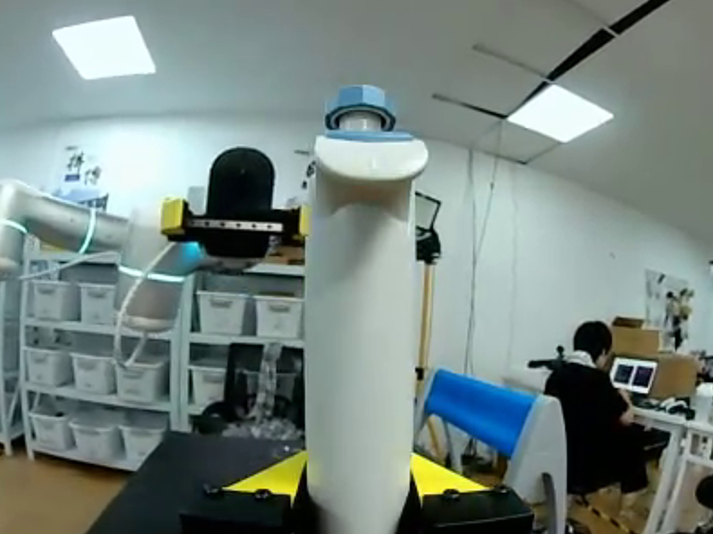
what is distance of the spot at (268, 408) to the camera
Give it in m. approximately 1.76 metres
How far is the spot at (490, 166) from me, looking through this camera? Give it in m. approximately 3.14 metres
In the actual world, the spot at (490, 166) is how far from the spot at (268, 408)? Give it in m. approximately 2.65 metres
What's the distance from my viewpoint to the spot at (453, 206)? Give it in m. approximately 3.00 metres
How far would I have to move to get from the spot at (282, 156) to the spot at (271, 408) in a straight line? Give it in m. approximately 1.83 metres
Depth to the spot at (195, 121), please. Give it in m. approximately 2.65 metres
What's the depth to the spot at (282, 156)? Give it in m. approximately 2.75 metres
What distance is the spot at (340, 363) from the camera at? Give it in m. approximately 0.08 metres
